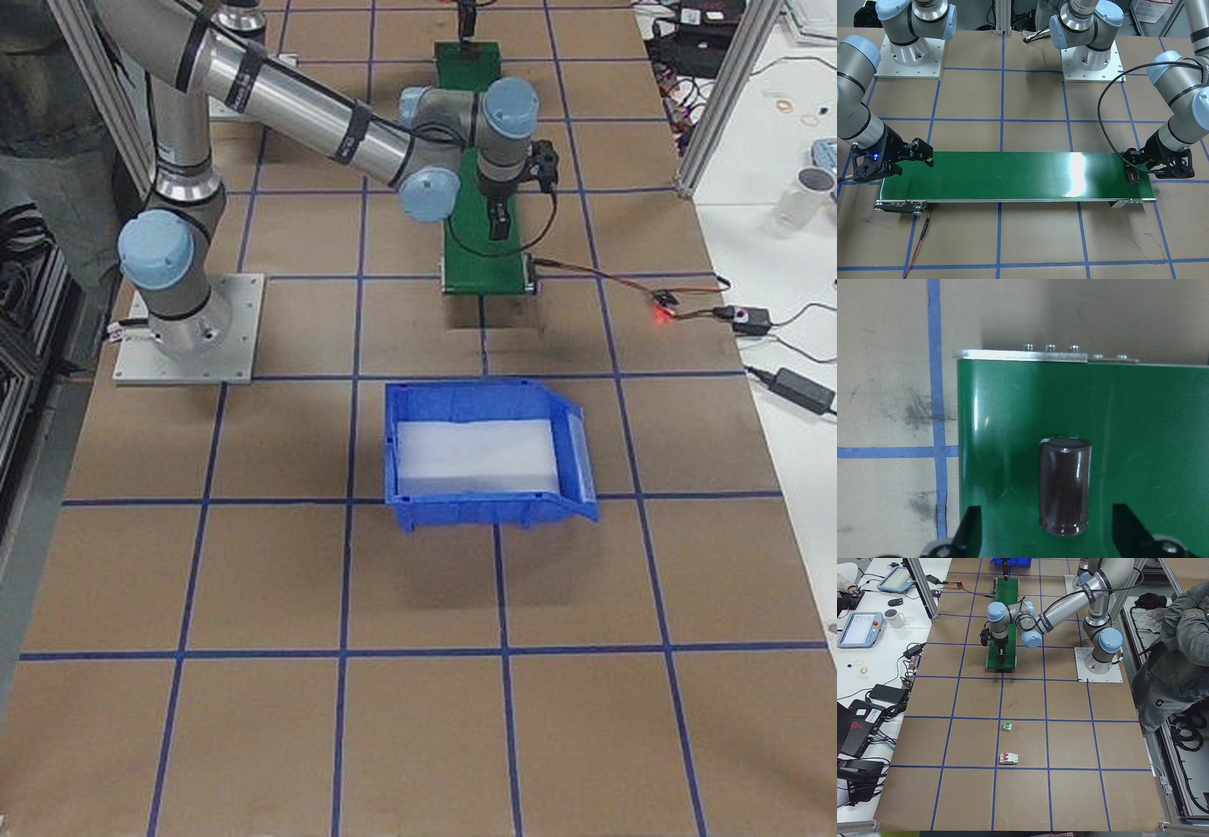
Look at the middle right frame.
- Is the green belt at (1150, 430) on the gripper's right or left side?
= right
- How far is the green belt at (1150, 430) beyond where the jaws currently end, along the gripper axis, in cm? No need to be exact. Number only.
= 2
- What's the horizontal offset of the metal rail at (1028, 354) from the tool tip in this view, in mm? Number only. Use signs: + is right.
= -10
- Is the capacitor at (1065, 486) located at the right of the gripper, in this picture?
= Yes
